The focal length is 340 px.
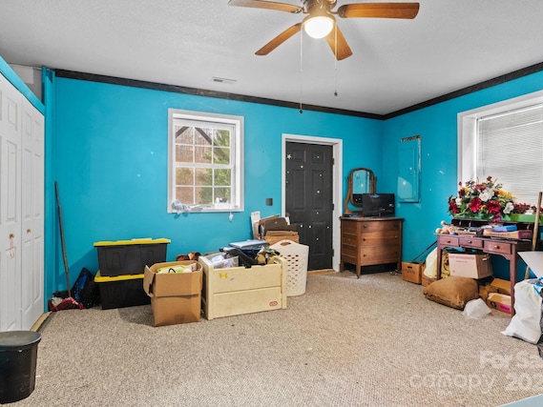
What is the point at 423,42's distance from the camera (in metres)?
3.08

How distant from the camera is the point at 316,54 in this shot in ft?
11.2

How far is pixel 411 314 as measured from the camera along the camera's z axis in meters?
3.37

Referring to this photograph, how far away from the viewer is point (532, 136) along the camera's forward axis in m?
3.71

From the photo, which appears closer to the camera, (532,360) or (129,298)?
(532,360)

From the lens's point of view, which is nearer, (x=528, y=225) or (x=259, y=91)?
(x=528, y=225)

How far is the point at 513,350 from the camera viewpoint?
2.56 meters

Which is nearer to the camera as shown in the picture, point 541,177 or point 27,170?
point 27,170

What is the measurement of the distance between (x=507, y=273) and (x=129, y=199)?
14.6ft

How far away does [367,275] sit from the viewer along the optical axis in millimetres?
5076

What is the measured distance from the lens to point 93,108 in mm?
3919

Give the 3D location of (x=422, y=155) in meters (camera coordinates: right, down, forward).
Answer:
(2.18, -0.69, 4.94)

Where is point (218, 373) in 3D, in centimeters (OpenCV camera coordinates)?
(-35, 110, 221)

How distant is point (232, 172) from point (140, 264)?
68.2 inches

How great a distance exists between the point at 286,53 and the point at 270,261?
2117 mm

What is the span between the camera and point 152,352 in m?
2.52

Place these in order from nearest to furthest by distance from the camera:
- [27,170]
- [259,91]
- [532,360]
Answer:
[532,360] < [27,170] < [259,91]

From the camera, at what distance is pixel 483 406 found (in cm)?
184

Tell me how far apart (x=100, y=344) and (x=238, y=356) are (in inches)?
43.2

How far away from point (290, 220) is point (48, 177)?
3075 millimetres

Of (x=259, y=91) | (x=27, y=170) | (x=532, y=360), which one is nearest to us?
(x=532, y=360)

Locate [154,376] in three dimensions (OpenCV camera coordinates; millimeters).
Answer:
(-743, 1099, 2169)

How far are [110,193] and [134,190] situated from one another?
0.26 meters
